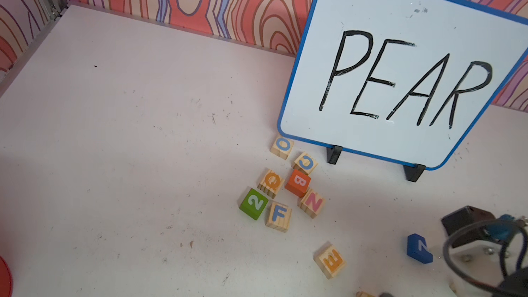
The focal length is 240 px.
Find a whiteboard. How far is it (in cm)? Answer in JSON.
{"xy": [408, 57], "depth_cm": 32.6}
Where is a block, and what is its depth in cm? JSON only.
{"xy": [330, 261], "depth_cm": 31.1}
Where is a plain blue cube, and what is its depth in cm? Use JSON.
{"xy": [417, 249], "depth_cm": 34.4}
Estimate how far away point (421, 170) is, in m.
0.40
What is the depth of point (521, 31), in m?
0.31
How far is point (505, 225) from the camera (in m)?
0.20
